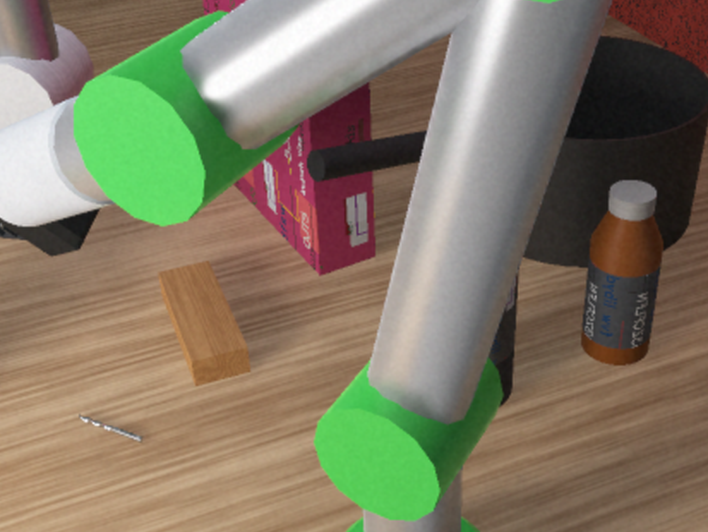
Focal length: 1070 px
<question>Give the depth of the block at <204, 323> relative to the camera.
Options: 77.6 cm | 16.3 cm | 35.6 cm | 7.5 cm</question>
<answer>77.6 cm</answer>
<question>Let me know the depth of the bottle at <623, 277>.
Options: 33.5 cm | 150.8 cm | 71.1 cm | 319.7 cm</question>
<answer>71.1 cm</answer>
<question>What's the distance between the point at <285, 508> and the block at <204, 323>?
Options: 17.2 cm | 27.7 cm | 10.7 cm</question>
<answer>17.2 cm</answer>
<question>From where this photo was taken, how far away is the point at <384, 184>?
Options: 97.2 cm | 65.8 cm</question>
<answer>97.2 cm</answer>
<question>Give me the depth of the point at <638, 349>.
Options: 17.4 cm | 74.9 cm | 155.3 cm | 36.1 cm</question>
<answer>74.9 cm</answer>
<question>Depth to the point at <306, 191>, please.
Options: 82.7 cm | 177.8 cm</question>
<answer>82.7 cm</answer>
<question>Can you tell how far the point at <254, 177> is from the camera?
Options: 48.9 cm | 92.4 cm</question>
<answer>92.4 cm</answer>
